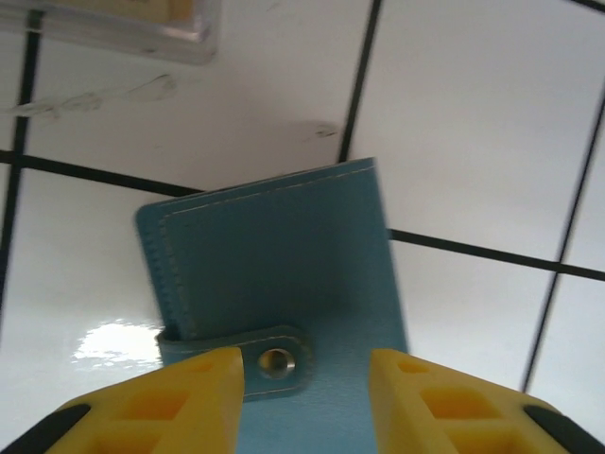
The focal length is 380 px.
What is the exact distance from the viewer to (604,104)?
14.5 centimetres

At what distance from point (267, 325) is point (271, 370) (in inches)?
0.57

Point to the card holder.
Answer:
[285, 256]

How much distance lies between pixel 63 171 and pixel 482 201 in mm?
145

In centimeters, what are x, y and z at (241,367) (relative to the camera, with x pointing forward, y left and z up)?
(9.3, 1.5, -3.5)

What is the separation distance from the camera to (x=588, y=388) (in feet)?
0.532

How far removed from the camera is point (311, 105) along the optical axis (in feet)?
0.411

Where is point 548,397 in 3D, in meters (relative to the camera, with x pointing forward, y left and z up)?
(0.159, -0.107, -0.073)

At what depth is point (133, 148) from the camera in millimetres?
117

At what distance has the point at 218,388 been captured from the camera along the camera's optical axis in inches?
2.86

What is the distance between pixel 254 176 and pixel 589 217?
0.136 meters

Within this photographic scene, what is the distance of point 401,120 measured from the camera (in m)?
0.132

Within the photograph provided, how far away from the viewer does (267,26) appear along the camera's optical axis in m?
0.119

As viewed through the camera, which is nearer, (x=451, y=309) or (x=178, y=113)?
(x=178, y=113)

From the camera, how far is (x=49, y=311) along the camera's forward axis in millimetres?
119

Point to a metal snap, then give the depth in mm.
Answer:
(276,361), 117 mm

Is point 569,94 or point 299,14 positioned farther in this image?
point 569,94

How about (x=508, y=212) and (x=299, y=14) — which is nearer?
(x=299, y=14)

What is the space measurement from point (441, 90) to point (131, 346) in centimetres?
14.0
